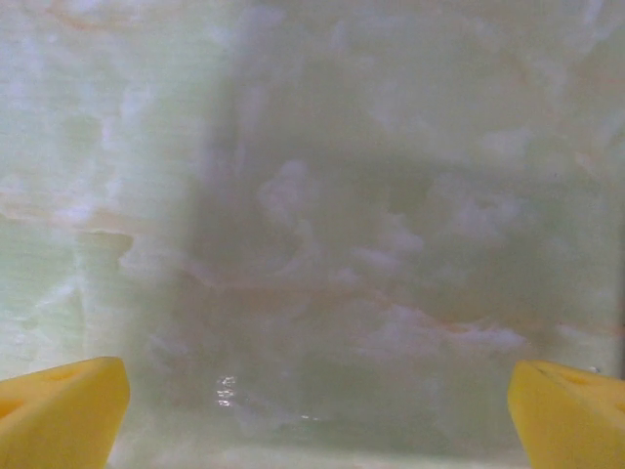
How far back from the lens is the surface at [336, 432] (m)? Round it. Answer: 0.10 m.
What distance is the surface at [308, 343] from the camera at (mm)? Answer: 99 mm.
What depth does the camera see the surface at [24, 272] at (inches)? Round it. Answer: 4 in.
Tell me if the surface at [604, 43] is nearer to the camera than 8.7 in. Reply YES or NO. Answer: YES.
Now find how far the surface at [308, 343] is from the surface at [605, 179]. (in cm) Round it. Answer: 8 cm.
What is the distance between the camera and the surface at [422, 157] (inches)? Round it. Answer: 4 in.
